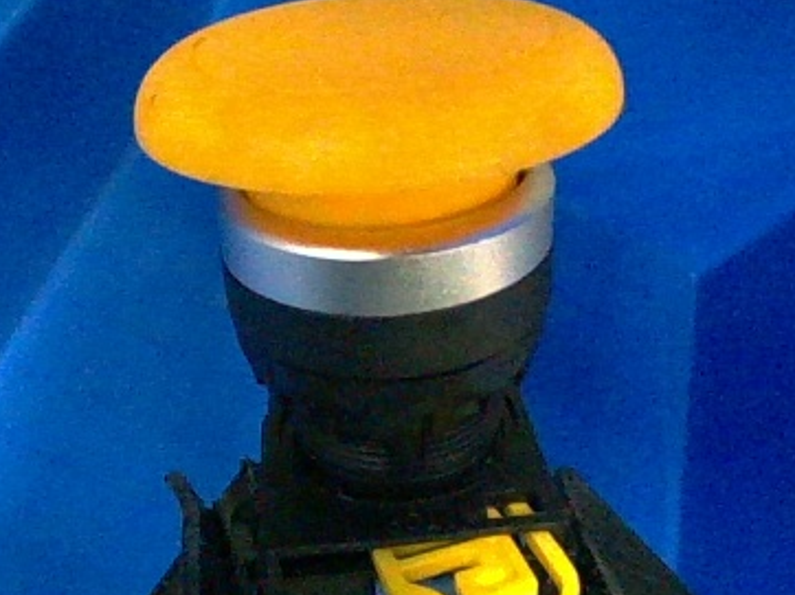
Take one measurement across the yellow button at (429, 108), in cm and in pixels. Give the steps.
True span ~ 4.1 cm
Edges: (137, 108), (618, 108)
Span in the image = 618 - 137 = 481 px
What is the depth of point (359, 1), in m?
0.092
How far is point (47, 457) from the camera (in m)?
0.320
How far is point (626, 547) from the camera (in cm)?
8.3
